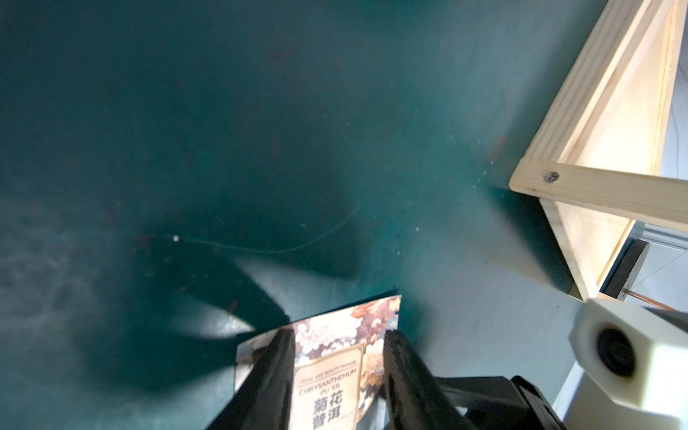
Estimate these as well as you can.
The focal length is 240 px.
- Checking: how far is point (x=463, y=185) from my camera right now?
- The photo places point (x=463, y=185) at a depth of 0.128m.
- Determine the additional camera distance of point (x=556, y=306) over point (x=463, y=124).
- The range offset of point (x=556, y=306) beyond point (x=463, y=124) is 0.193m.
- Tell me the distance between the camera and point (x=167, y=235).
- The photo places point (x=167, y=235) at a depth of 0.064m.
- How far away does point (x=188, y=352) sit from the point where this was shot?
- The camera sees point (x=188, y=352) at a depth of 0.076m.
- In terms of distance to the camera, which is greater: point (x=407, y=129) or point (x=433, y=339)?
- Ranking point (x=407, y=129) and point (x=433, y=339) by depth, the farther comes out as point (x=433, y=339).
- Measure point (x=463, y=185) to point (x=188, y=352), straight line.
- Taking depth into account, point (x=463, y=185) and point (x=188, y=352) are 0.136m apart.
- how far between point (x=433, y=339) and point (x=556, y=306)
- distance from point (x=433, y=339) to point (x=556, y=306) is roughly 0.266m
